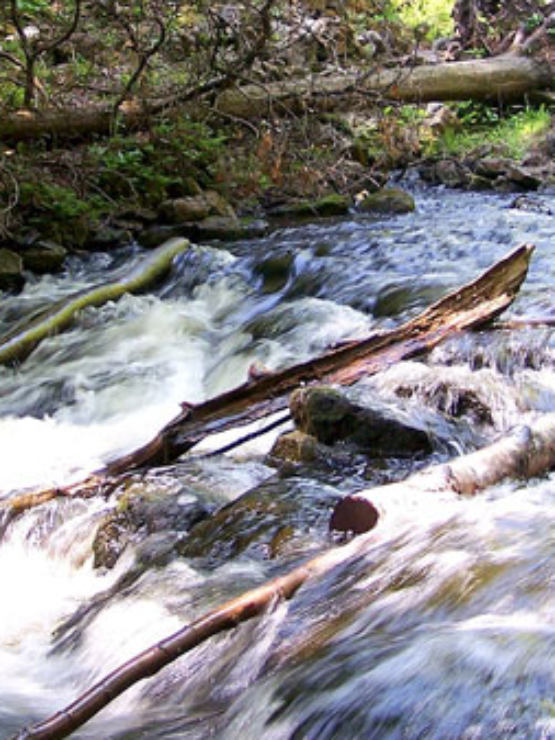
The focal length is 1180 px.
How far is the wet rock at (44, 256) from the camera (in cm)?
853.1
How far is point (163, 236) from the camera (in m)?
9.074
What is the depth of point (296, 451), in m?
4.541
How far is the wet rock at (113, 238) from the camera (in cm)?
904.7
